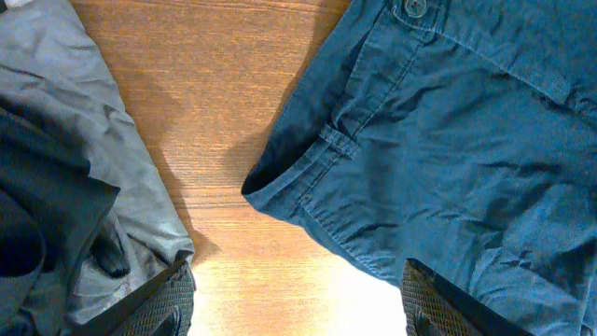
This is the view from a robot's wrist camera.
<question>left or right to line up w/ the blue fabric seen at (427, 163)?</question>
<answer>right</answer>
<question>Along the gripper's pointing direction, would the blue fabric seen at (427, 163) lie beyond a 10 cm advance? (yes/no)</question>
<answer>yes</answer>
